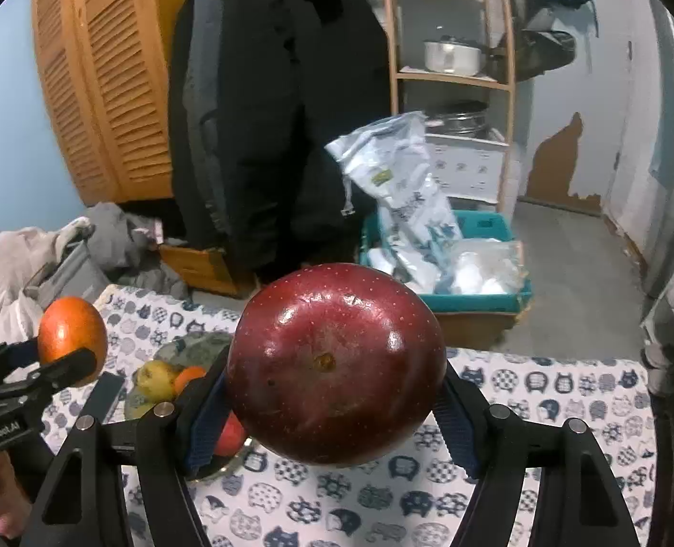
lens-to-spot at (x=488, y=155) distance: 60.0 centimeters
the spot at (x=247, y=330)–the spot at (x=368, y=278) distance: 3.9 centimeters
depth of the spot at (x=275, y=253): 68.7 centimeters
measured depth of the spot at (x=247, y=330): 8.3 centimeters
